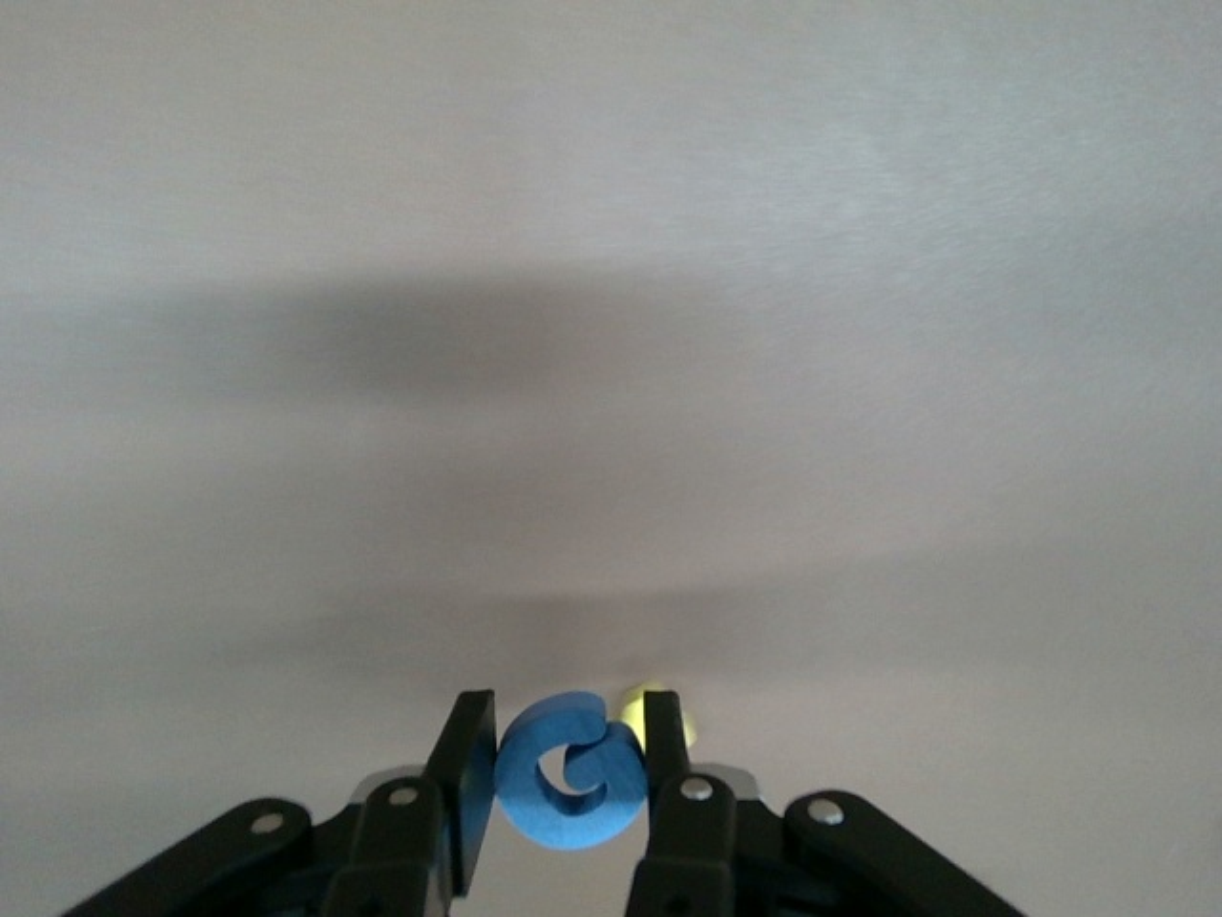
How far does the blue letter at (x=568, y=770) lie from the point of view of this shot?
15.2 centimeters, roughly.
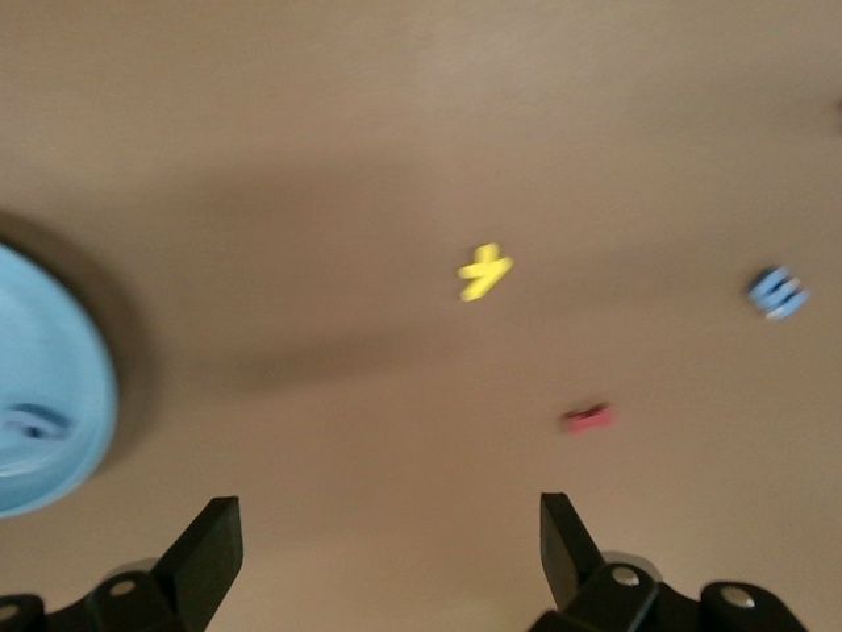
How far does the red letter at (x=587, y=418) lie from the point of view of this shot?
37.5 centimeters, roughly.
